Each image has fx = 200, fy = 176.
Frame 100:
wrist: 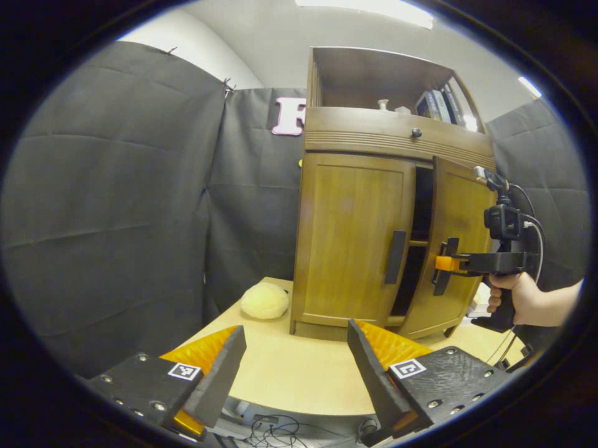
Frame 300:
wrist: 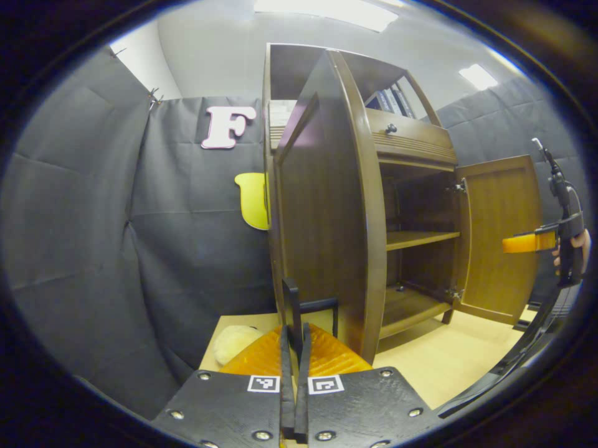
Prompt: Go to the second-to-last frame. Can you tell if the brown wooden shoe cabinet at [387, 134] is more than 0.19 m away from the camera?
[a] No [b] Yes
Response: [b]

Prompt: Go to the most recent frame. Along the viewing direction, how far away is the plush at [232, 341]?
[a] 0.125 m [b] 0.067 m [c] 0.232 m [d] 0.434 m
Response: [d]

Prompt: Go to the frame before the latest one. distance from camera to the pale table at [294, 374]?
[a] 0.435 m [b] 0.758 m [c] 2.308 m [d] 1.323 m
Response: [a]

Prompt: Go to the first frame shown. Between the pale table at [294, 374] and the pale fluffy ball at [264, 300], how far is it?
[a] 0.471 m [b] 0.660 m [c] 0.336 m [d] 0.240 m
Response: [c]

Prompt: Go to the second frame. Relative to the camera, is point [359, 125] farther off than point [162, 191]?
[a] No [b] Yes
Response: [a]

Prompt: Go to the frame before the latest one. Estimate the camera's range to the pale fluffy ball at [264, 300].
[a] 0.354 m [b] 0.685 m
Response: [b]

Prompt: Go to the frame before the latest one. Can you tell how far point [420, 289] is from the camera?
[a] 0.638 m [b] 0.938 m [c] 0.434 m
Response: [c]

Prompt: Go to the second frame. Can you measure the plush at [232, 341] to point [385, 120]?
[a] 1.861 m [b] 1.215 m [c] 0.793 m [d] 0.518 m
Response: [c]

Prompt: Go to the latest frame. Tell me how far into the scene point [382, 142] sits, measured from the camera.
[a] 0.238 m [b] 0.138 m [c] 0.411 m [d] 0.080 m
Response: [c]

